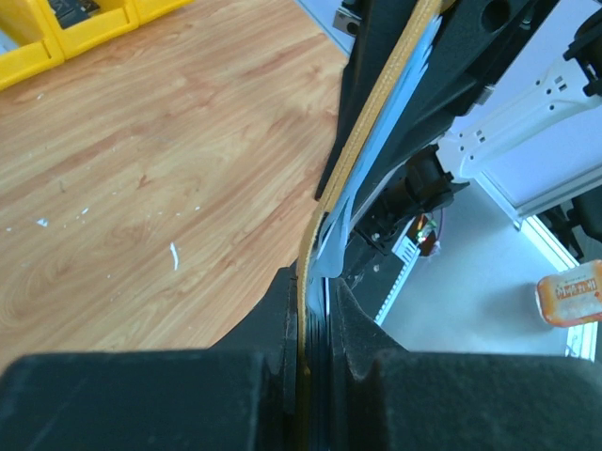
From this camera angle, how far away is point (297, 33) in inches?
30.19

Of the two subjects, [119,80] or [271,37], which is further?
[271,37]

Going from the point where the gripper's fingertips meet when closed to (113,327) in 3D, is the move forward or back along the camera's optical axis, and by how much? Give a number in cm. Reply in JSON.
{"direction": "forward", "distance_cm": 27.2}

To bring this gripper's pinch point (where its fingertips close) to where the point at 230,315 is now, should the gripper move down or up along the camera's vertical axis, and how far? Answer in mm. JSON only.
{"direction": "down", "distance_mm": 87}

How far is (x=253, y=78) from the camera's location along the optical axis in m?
0.661

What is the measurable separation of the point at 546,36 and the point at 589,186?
0.997 ft

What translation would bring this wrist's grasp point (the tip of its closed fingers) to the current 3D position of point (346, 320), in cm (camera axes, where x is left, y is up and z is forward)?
(-0.5, -0.3, -5.2)

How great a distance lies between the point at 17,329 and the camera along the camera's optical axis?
383mm

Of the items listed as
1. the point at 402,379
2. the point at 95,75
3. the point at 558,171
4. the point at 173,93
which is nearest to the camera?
the point at 402,379

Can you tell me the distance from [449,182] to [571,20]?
0.379 m

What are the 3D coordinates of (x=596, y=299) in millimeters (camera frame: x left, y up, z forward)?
(-521, -130, 683)

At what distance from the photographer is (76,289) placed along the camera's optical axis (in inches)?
16.50

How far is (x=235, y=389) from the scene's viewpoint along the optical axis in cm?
3.6

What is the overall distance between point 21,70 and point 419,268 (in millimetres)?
596

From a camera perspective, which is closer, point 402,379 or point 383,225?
point 402,379

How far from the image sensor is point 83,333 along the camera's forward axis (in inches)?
16.01

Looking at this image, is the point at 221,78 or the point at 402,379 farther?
the point at 221,78

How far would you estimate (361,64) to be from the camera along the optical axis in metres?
0.136

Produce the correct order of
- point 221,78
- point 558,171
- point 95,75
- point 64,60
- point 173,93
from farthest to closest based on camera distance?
point 558,171 → point 221,78 → point 173,93 → point 95,75 → point 64,60

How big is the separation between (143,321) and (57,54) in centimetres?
32.2

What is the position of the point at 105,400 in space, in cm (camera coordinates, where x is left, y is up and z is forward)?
(1.6, -1.4, 3.3)

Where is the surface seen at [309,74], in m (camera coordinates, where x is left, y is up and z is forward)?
(-0.017, 0.272, 0.735)

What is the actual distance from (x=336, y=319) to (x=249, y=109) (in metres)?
0.576

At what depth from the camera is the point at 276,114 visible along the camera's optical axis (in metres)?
0.654

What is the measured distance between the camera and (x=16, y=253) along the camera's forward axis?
40.7 centimetres

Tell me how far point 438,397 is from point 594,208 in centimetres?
255.5

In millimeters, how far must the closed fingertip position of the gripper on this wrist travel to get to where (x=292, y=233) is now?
427
